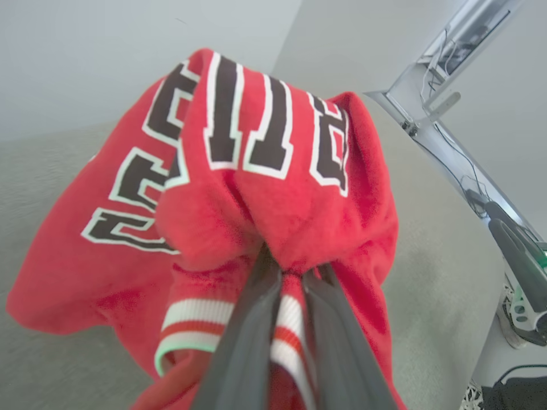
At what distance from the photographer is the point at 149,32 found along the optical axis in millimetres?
376

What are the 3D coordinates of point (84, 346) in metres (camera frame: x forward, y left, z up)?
(0.203, 0.132, -0.099)

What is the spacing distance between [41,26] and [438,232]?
0.606 m

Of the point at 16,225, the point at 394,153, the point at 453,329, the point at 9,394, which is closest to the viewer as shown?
the point at 9,394

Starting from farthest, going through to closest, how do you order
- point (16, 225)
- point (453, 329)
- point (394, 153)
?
point (394, 153)
point (453, 329)
point (16, 225)

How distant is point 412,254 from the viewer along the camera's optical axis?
39.3 cm

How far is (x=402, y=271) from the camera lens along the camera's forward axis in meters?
0.366

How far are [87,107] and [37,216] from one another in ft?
0.796

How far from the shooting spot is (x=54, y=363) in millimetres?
193

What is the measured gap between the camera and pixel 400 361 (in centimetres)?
30.1

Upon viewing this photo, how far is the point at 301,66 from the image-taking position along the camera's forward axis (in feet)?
2.006

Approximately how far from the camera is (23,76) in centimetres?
33.4

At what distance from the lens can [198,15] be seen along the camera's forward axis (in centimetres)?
39.2

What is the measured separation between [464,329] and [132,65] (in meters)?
0.597

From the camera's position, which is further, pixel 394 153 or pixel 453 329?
pixel 394 153

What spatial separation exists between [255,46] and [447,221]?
1.553 ft

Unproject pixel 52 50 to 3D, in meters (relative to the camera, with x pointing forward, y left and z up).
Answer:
(0.328, 0.257, 0.180)

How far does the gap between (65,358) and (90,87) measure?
35.0 cm

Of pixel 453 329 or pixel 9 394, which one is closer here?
pixel 9 394

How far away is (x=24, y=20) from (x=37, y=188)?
7.47 inches

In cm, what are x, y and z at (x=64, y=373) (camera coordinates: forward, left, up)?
(19.1, 13.8, -11.2)

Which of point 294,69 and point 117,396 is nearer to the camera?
point 117,396

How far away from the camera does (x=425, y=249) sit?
0.415 meters
